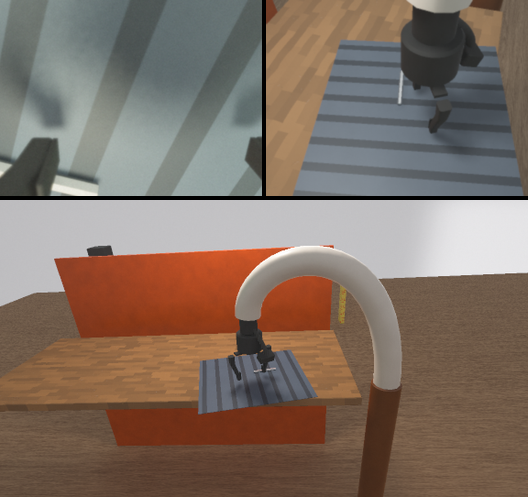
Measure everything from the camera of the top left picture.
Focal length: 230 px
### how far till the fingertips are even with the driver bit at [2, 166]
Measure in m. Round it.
approx. 0.01 metres

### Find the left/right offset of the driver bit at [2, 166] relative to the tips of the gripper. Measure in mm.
73 millimetres to the left

